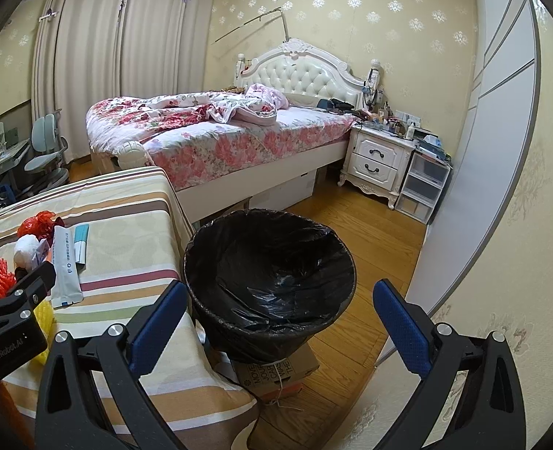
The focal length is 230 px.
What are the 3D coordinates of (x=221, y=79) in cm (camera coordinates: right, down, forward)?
(-83.5, -215.2, 279.3)

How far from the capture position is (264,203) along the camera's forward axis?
4.310ft

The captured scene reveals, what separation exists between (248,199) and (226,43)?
9.465 ft

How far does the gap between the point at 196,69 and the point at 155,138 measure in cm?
280.9

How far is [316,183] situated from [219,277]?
5.127 feet

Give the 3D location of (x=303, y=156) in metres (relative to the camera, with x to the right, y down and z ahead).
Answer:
(0.165, -0.418, 1.321)

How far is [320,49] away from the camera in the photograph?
1.75 m

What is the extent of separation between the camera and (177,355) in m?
0.15

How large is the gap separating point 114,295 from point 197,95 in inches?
48.73

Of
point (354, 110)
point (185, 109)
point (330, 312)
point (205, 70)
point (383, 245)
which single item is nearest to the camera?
point (330, 312)

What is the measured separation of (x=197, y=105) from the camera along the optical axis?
3.609 feet

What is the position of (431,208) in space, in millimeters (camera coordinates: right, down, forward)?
(1215, -119, 1471)

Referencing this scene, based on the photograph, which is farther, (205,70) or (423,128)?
(205,70)

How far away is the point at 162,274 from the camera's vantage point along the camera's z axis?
21.3cm

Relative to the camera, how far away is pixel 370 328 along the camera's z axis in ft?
2.74

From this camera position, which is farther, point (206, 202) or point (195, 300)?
point (206, 202)

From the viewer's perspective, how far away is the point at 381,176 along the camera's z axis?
5.293 feet

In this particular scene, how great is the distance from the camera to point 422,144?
1.36 meters

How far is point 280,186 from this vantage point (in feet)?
4.38

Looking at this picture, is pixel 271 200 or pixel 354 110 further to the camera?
pixel 354 110

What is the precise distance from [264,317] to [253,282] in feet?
0.31

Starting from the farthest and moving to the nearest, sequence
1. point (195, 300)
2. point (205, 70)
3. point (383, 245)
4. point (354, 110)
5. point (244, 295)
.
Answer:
point (205, 70)
point (354, 110)
point (383, 245)
point (244, 295)
point (195, 300)

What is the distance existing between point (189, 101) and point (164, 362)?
4.325 feet
